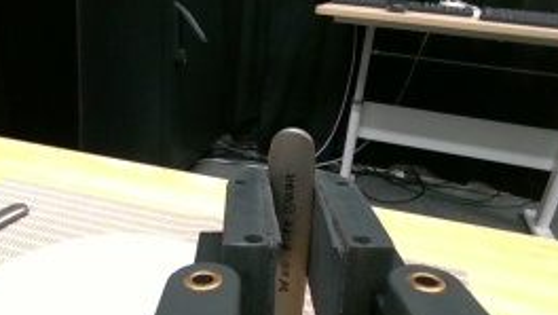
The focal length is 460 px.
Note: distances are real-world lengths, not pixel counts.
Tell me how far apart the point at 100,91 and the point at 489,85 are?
1391mm

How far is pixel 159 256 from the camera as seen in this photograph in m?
0.337

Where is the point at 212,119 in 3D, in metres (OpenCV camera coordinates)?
(-0.294, -0.165, 2.002)

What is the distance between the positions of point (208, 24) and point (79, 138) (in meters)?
0.668

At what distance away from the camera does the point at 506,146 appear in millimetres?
1664

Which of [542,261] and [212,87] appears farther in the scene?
[212,87]

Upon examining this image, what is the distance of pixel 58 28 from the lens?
4.299ft

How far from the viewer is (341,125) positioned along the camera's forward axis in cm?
199.4

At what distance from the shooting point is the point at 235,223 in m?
0.082

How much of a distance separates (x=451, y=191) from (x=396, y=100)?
450 millimetres

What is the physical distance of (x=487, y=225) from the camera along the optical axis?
1724 mm

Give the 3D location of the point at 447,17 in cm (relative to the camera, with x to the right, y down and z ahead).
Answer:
(45.8, -38.2, 130.8)

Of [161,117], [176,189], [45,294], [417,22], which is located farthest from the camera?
[161,117]

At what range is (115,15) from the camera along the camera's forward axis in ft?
4.656

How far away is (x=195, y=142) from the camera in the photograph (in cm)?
186.2

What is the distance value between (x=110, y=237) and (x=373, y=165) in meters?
1.850

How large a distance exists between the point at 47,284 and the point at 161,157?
51.40 inches

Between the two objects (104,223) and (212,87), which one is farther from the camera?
(212,87)

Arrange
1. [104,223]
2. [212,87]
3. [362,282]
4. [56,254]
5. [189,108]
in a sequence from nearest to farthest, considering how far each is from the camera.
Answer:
[362,282] → [56,254] → [104,223] → [189,108] → [212,87]

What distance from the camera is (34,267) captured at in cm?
30.9

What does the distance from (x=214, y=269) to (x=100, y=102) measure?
4.992 feet

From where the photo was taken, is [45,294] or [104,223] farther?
[104,223]

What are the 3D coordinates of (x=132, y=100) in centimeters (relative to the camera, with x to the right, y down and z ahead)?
(-49.2, -19.0, 151.4)
